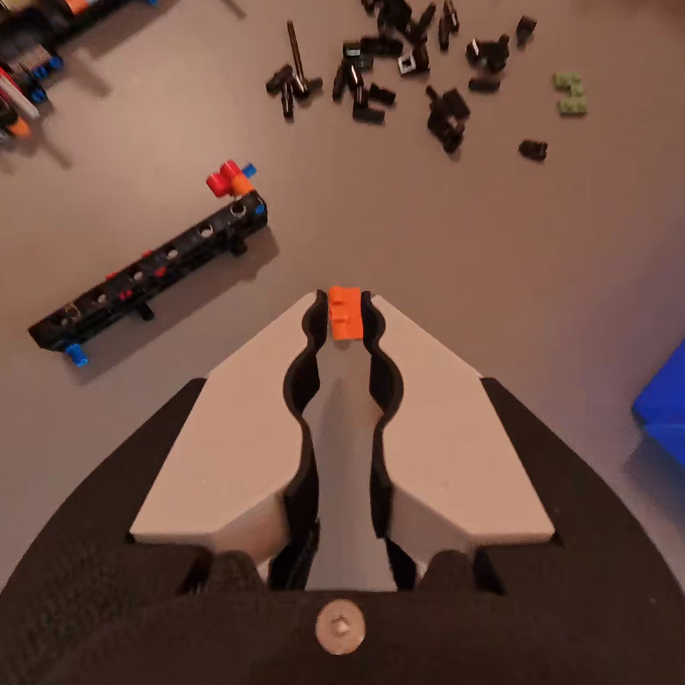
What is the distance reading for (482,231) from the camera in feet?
0.703

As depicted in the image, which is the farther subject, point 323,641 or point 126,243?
point 126,243

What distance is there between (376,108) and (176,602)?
22.7cm

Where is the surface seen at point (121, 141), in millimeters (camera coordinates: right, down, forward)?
(-103, -94, 194)

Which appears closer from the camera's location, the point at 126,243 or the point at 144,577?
the point at 144,577

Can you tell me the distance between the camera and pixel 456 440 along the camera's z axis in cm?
7.9

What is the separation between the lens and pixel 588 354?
0.214m

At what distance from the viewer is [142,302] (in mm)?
181

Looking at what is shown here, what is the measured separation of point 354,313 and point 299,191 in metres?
0.066

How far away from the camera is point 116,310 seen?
17.6 cm

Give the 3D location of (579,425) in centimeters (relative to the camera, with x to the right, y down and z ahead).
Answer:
(11.8, 4.1, 20.8)

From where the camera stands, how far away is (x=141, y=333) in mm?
185

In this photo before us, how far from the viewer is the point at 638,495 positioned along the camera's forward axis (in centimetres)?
20.7

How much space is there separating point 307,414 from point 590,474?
0.433 ft

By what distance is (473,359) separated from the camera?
0.205 meters

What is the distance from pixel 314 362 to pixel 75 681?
0.070 meters

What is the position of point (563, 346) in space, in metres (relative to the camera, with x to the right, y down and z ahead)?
(0.113, 0.002, 0.212)

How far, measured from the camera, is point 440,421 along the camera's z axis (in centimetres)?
8.3

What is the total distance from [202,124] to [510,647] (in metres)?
0.224

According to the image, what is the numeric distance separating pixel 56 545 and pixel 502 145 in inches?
9.69
